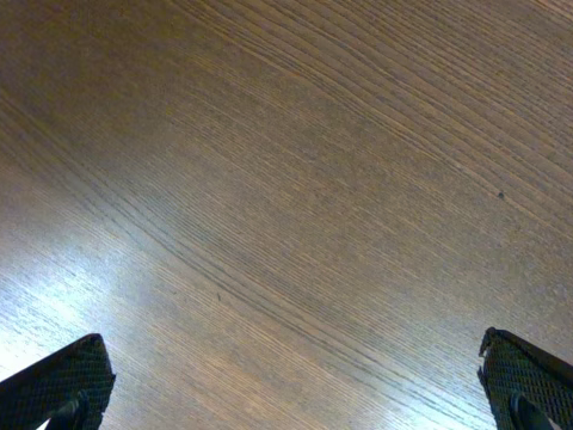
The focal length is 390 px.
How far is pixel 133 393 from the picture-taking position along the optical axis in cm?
34.9

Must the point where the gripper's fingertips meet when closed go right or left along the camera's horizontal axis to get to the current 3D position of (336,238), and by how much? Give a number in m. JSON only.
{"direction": "right", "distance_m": 0.033}

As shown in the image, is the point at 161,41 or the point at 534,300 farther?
the point at 161,41

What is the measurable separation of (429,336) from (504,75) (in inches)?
7.12

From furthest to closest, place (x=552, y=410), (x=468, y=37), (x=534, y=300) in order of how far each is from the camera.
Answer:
(x=534, y=300) > (x=468, y=37) > (x=552, y=410)

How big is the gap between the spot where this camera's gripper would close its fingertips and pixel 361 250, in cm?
18.5

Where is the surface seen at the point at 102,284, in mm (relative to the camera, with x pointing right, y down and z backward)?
(-155, 59, -331)

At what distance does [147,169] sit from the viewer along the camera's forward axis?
29.9cm

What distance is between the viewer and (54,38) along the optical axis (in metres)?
0.29

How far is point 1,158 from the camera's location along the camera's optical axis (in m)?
0.33

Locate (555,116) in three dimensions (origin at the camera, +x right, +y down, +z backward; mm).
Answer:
(164, -60, -228)

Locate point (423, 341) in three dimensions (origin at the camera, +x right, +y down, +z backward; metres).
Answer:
(0.099, 0.091, -0.277)

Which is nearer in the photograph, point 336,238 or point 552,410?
point 552,410

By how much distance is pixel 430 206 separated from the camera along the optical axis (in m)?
0.26

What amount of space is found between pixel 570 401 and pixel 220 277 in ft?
0.85

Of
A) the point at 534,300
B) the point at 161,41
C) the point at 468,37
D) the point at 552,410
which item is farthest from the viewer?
the point at 161,41

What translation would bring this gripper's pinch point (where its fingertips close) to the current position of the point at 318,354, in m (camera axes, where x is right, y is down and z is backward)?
(0.022, 0.074, -0.203)

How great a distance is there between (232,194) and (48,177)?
15.8 centimetres

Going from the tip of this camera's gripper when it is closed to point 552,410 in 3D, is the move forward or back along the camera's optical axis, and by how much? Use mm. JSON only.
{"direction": "back", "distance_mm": 26}

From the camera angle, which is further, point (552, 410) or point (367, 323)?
point (367, 323)

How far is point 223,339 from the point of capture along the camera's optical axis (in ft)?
1.03

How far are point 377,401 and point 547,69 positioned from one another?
257 mm

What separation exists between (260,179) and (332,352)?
14.2cm

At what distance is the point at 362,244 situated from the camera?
0.894ft

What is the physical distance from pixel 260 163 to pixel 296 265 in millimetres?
79

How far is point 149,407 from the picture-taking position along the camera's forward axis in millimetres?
348

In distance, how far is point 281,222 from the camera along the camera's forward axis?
0.928 ft
